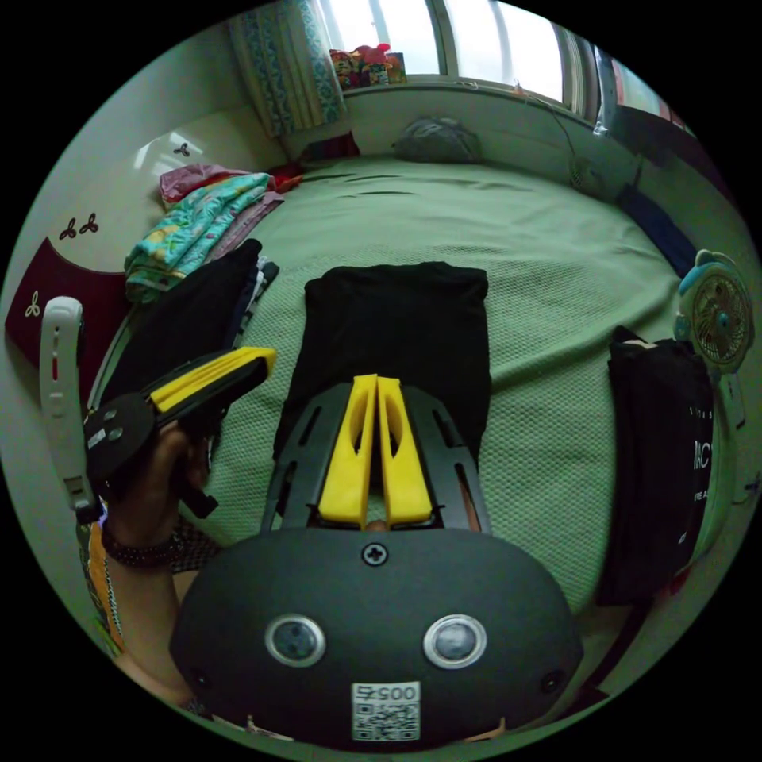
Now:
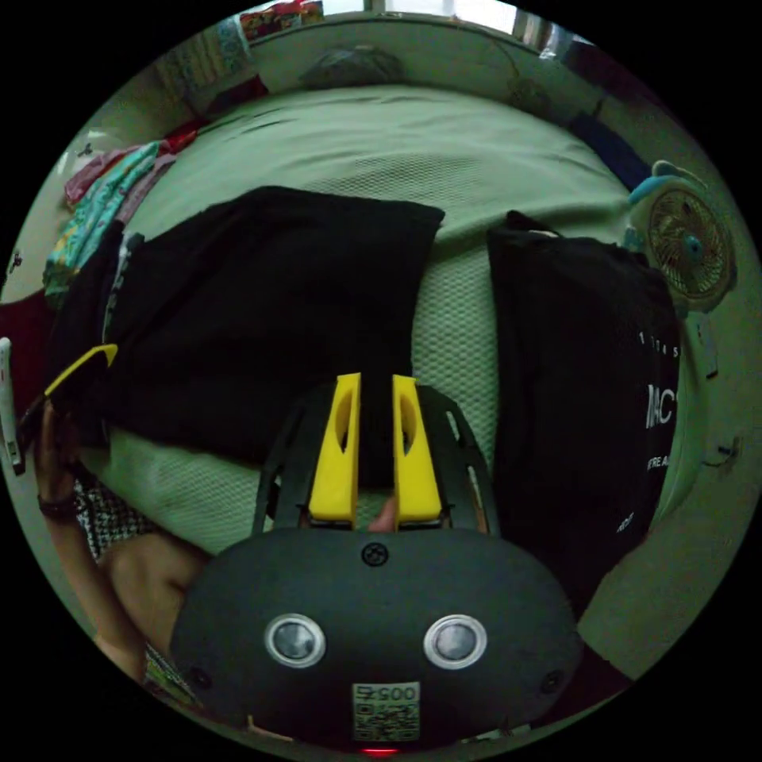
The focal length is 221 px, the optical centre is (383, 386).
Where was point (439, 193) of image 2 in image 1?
[566, 301]
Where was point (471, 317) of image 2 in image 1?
[601, 404]
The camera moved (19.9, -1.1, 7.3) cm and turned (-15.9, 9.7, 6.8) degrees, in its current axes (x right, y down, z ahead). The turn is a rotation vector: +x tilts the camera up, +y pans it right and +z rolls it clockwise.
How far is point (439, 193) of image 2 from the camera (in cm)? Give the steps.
Match in image 1: (566, 301)
Lens distortion: too large to triangulate
Depth by eye ≈ 25.1 cm
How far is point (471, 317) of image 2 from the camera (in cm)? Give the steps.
Match in image 1: (601, 404)
Lens distortion: too large to triangulate
Depth by eye ≈ 21.8 cm
